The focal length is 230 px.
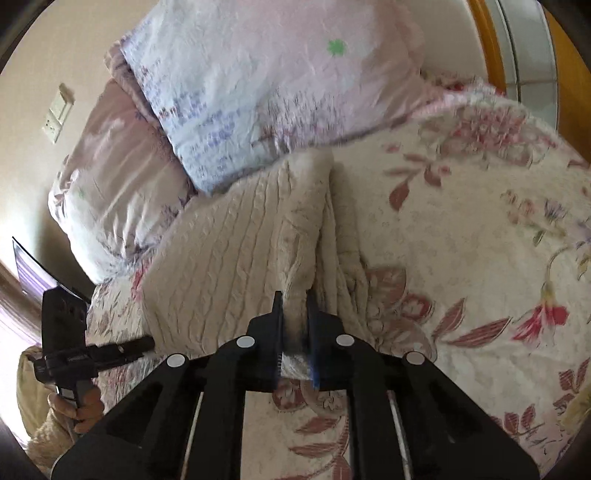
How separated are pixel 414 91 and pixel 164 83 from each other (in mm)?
371

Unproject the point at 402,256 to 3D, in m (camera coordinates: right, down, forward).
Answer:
(0.082, 0.013, 0.160)

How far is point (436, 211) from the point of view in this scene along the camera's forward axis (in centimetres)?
16.6

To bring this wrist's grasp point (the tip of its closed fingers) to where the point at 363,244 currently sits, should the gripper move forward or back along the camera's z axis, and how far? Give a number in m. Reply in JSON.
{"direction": "forward", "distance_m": 0.057}

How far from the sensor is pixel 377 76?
217mm

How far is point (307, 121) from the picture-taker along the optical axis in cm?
27.0

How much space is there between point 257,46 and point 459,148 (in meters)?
0.266

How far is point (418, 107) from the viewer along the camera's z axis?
9.97 inches

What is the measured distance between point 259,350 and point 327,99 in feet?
0.913

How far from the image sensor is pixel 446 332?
4.35 inches

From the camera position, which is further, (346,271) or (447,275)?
(346,271)

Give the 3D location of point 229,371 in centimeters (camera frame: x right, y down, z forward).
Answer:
(-2.1, 4.1, 6.1)

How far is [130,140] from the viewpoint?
298 mm

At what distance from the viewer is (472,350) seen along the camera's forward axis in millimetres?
94

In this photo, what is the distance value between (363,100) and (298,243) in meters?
0.222

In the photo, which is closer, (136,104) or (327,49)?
(327,49)

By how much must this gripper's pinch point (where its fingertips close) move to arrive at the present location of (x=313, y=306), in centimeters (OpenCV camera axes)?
(0.7, -0.6, -2.7)

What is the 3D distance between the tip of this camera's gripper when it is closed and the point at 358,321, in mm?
47

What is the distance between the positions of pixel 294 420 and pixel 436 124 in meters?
0.349

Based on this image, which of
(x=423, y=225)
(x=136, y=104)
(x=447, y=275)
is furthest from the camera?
(x=136, y=104)

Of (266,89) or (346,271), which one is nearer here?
(346,271)

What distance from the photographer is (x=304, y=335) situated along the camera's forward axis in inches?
3.91

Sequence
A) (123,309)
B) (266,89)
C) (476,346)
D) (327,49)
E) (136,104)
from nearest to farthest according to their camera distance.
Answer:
(476,346) → (327,49) → (266,89) → (136,104) → (123,309)

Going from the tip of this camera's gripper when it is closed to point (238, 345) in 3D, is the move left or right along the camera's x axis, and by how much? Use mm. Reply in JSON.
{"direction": "left", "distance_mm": 21}

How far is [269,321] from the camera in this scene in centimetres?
9.4

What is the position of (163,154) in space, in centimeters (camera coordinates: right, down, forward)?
(-23.5, -15.3, 33.6)

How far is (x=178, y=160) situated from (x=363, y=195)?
1.072ft
